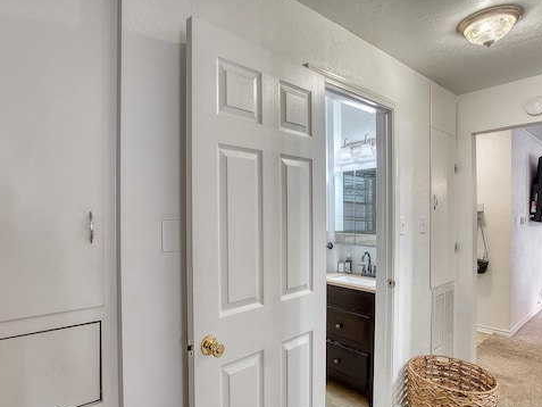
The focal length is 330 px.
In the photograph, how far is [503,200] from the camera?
4096 millimetres

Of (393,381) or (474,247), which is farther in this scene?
(474,247)

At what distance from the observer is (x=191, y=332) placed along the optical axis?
1.07 metres

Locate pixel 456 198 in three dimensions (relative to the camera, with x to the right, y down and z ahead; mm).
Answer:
(1551, -35, 3020)

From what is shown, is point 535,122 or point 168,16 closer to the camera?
point 168,16

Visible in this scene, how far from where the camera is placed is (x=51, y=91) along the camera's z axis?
945 millimetres

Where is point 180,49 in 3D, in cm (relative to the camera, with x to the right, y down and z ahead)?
(-34, -56, 121)

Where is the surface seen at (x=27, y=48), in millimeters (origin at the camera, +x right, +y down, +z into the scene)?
(-700, -446, 909)

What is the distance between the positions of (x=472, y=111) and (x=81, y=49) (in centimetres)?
307

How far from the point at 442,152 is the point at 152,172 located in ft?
8.15

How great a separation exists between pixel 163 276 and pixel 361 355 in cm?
188

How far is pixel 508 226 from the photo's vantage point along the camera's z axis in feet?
13.3

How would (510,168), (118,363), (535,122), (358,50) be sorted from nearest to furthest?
(118,363) < (358,50) < (535,122) < (510,168)

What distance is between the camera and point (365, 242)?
3132 millimetres

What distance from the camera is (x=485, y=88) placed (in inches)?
117

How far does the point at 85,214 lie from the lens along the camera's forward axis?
0.99 m

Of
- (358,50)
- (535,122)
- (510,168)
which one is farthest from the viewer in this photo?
(510,168)

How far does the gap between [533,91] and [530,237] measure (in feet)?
8.97

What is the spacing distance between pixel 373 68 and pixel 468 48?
629 mm

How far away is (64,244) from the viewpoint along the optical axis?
94 centimetres

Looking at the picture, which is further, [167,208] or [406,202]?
[406,202]

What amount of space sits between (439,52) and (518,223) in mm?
2986

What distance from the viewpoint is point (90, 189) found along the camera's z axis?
3.30 ft
